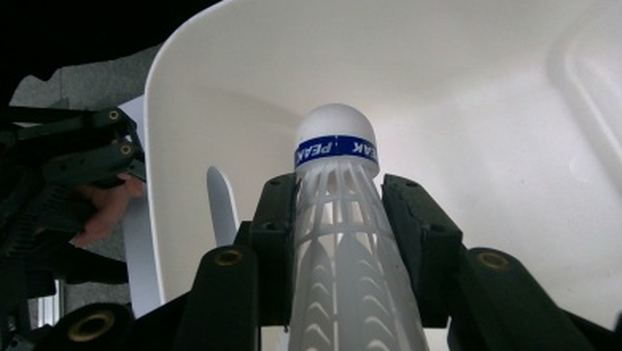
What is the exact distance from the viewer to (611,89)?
0.225 m

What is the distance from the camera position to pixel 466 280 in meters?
0.063

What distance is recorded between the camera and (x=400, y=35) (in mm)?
196

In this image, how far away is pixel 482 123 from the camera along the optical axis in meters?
0.246

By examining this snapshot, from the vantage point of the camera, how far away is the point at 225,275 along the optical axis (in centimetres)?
6.3

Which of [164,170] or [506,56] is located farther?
[506,56]

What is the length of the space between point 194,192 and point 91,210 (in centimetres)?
13.9

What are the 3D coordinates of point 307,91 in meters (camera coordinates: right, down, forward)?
(-0.002, -0.053, 0.217)

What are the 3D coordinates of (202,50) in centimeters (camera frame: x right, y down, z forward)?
(-4.9, -5.7, 15.5)

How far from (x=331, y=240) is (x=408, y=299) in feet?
0.065

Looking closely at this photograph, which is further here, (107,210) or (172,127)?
(107,210)

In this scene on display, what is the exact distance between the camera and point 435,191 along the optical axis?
9.51 inches

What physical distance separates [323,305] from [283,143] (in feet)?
0.611

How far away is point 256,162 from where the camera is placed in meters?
0.213

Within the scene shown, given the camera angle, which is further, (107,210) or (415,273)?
(107,210)

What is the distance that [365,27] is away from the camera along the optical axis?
0.597 feet

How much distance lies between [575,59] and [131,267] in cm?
37.0

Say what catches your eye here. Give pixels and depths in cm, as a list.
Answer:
- white plastic shuttlecock (336, 145): 10.1 cm
